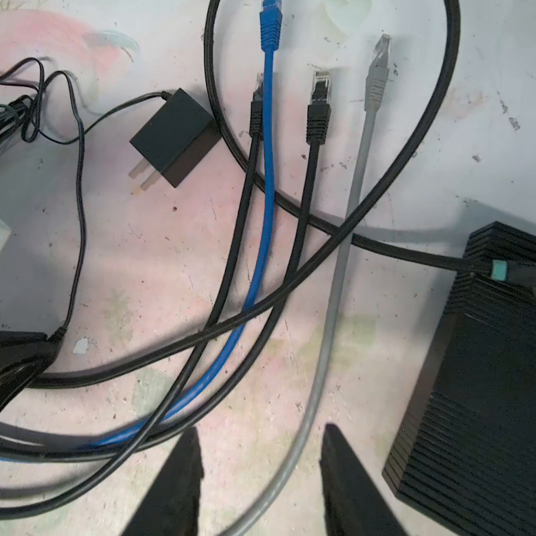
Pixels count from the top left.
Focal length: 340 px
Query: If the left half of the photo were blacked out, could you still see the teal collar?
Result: yes
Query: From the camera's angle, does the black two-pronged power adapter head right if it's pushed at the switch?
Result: yes
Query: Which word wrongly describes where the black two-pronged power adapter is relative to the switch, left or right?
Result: right
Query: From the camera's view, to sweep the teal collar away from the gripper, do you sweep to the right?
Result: yes
